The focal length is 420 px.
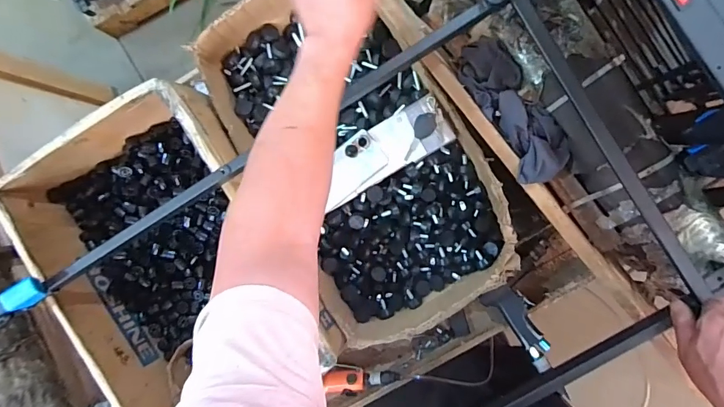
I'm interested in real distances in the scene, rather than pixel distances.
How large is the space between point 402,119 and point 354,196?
156 millimetres

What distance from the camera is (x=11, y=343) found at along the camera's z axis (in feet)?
2.464

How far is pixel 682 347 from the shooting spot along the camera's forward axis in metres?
0.458

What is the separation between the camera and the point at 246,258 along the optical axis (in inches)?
14.96

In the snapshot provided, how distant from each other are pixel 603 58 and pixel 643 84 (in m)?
0.976

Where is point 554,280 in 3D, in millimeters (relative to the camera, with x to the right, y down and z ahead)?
(375, 150, 785)

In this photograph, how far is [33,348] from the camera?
76.9cm

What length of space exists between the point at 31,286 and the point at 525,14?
0.767 meters

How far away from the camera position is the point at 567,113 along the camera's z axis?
0.556 m

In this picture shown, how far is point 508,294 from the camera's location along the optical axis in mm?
757

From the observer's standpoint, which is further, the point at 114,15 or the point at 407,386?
the point at 114,15

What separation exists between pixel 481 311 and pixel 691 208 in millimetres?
404

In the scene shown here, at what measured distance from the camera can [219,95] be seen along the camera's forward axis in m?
0.723

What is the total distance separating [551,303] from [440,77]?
0.460 m

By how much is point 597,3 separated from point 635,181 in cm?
108.2

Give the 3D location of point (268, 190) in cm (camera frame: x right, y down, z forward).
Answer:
(-8.5, -1.2, 40.0)

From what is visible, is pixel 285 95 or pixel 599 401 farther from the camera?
pixel 599 401

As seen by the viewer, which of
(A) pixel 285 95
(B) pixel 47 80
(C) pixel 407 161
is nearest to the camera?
(A) pixel 285 95

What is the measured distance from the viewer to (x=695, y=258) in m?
0.530

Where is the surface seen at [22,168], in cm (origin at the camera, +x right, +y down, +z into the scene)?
(-52.3, -5.4, 70.0)

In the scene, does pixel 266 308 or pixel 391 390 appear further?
pixel 391 390

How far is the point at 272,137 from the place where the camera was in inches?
17.01

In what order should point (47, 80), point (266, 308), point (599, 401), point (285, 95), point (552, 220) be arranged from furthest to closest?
point (47, 80) → point (599, 401) → point (552, 220) → point (285, 95) → point (266, 308)
